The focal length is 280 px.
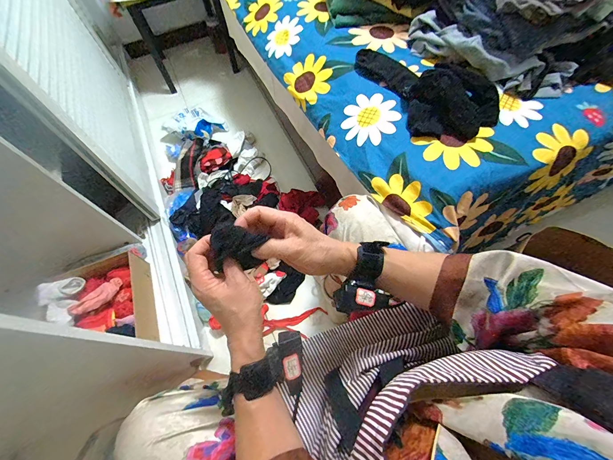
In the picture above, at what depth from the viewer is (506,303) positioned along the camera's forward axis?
0.31 m

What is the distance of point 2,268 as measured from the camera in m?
0.66

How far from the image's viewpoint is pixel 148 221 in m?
1.01

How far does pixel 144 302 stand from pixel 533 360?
2.949 feet

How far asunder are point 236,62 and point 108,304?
4.415 feet

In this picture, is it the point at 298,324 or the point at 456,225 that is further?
the point at 298,324

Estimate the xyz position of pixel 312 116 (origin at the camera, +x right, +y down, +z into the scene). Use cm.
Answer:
(1.7, -29.2, 71.2)

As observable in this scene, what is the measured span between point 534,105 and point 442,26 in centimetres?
28.5

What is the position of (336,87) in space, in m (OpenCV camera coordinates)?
(0.076, -0.354, 0.685)

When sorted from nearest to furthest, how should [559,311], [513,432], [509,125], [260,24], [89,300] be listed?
[513,432] < [559,311] < [509,125] < [89,300] < [260,24]

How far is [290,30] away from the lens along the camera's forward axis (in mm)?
802

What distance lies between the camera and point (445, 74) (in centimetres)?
53.8

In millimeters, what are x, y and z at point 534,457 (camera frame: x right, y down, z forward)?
(148, 148, 179)

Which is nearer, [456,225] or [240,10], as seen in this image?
[456,225]

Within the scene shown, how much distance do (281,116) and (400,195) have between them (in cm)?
76.5

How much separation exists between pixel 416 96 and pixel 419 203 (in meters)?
0.22

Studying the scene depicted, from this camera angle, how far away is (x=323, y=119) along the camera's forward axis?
676mm

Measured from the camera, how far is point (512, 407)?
20.4 centimetres

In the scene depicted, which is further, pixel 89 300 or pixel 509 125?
pixel 89 300

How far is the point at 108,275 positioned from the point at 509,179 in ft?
3.55

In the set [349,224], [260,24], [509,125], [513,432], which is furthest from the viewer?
[260,24]

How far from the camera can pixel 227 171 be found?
1181 millimetres

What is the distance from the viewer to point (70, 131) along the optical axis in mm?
646
